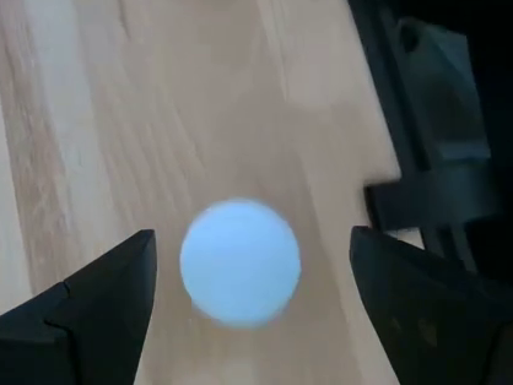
Estimate the camera's range to the small white capped pill bottle at pixel (238, 260). Use inches. Answer in a sentence.

The camera is separated from the small white capped pill bottle at pixel (238, 260) by 4.5 inches.

Estimate the sideways and vertical offset of the small white capped pill bottle at pixel (238, 260) from the gripper's line of sight. Use inches. Answer in a sentence.

For a straight-on approach to the small white capped pill bottle at pixel (238, 260), shift the end effector 0.1 inches left and 0.3 inches down.

